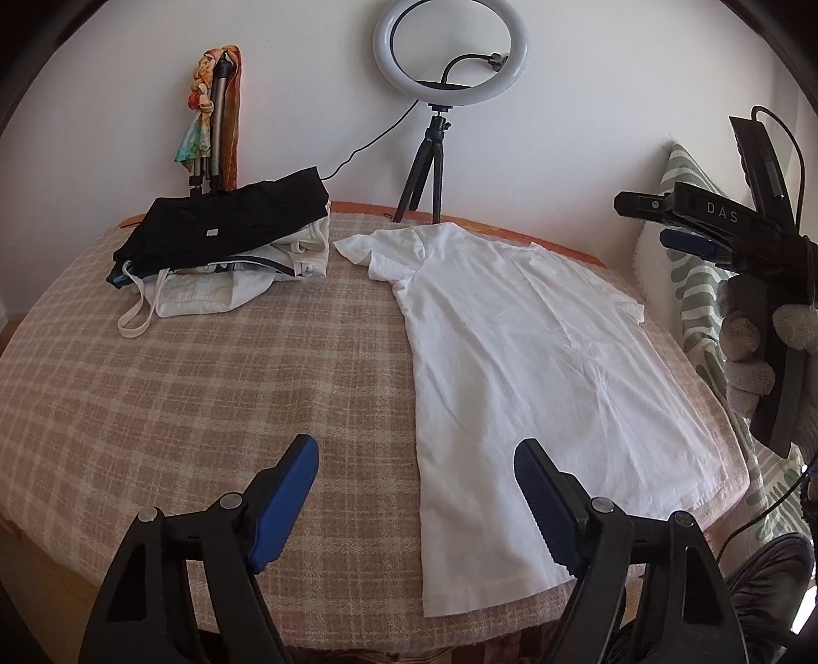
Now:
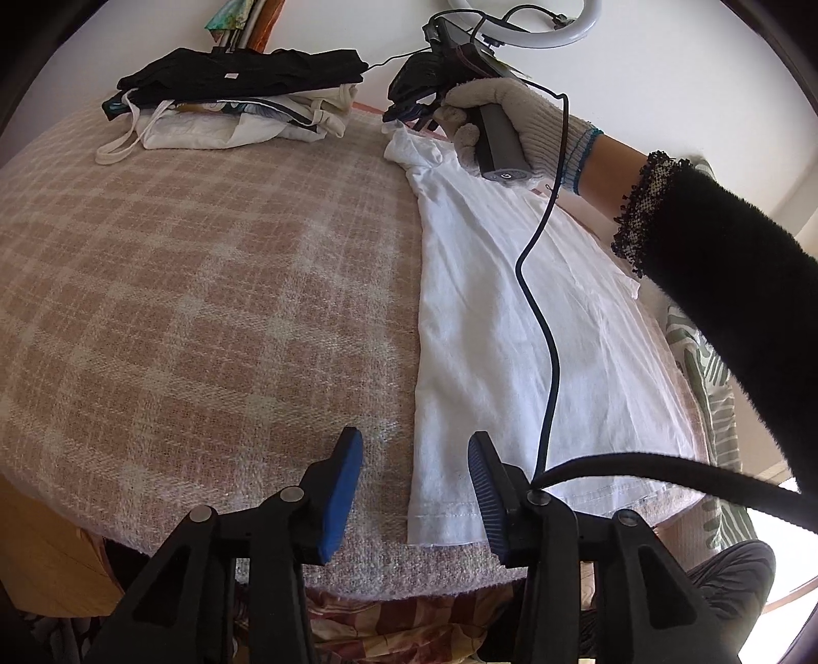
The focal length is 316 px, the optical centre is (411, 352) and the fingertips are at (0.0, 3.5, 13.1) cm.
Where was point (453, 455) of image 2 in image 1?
[451, 555]
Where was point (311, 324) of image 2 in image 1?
[335, 476]
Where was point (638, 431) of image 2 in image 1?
[644, 477]
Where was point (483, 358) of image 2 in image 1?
[473, 471]
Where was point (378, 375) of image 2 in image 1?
[390, 506]
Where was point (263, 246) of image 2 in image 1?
[285, 416]
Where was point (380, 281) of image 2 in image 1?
[383, 424]
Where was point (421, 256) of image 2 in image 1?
[414, 387]
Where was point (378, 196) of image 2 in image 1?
[370, 330]
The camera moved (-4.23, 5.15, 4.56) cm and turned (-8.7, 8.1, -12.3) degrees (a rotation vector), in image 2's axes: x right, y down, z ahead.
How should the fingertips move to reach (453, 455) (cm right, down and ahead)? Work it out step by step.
Match in image 1: (451, 555)
Lens distortion: large, but it mostly cancels out here
With the camera's turn undone = (451, 555) rotated by (8.7, -8.1, 12.3) degrees = (369, 492)
Shift in x = 369 - 453 = -84 px
Pixels from centre = 369 - 411 = -42 px
Depth = (focal length · move right - pixels from centre · move ahead) / shift = (316 · (-4.23) - (-42) · 4.56) / (-84) = (-1336.68 - (-191.52)) / (-84) = -1145.16 / (-84) = 13.6 cm
Right of the camera ≈ 1.9 cm
Down from the camera ≈ 4.7 cm
From the fingertips = (right, down, depth) - fingertips = (1.9, 4.7, 13.6) - (0.0, 3.5, 13.1) = (1.9, 1.2, 0.5) cm
Between the fingers? maybe
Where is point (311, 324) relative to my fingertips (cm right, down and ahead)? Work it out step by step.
Match in image 1: (335, 476)
Lens distortion: too large to triangulate
Depth by eye ≈ 14.5 cm
Right of the camera ≈ -4.8 cm
Down from the camera ≈ -1.3 cm
From the fingertips = (right, down, depth) - fingertips = (-4.8, -1.3, 14.5) - (0.0, 3.5, 13.1) = (-4.8, -4.8, 1.4) cm
Between the fingers? no
